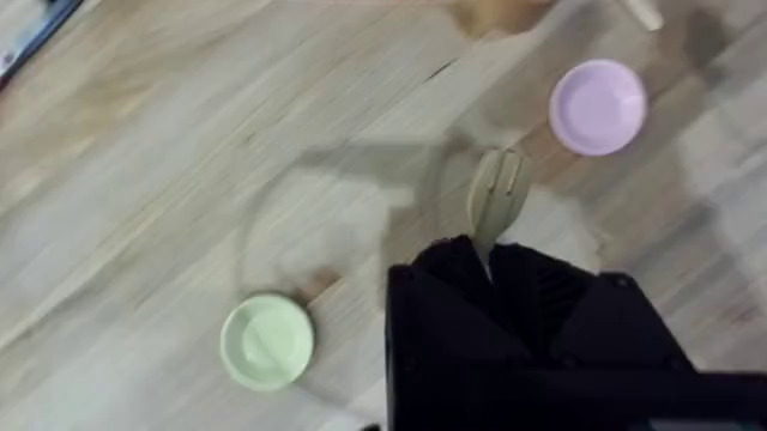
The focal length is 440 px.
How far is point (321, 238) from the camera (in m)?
0.39
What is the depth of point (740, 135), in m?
0.38
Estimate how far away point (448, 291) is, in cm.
15.7
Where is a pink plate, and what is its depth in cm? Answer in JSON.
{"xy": [597, 107], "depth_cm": 37.4}
